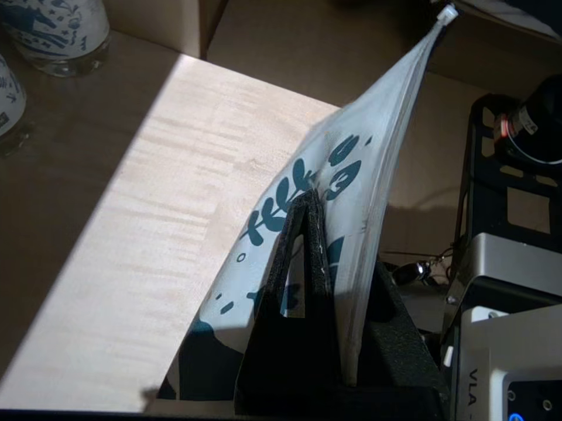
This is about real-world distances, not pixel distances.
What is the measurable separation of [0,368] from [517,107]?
0.575 m

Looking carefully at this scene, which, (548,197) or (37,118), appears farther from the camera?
(548,197)

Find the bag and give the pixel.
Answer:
(362, 147)

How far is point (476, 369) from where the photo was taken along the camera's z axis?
35.3 cm

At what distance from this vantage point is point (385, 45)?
154.4 cm

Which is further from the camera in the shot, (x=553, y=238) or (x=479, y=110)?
(x=479, y=110)

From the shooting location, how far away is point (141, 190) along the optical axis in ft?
0.917

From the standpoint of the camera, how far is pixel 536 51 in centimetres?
128.4

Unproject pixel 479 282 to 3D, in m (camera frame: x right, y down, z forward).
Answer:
(0.216, 0.079, 0.406)

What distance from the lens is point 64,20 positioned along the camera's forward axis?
0.260 metres

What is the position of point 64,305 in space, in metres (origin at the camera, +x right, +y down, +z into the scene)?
(-0.136, 0.060, 0.239)

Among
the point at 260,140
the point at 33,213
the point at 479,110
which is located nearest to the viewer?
the point at 33,213

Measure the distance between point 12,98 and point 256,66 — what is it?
120.9cm

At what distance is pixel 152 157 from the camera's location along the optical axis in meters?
0.292

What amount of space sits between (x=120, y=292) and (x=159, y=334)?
0.125ft

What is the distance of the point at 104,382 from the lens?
0.225 meters

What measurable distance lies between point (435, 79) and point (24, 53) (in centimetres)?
151.4

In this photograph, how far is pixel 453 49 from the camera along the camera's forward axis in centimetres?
137.5
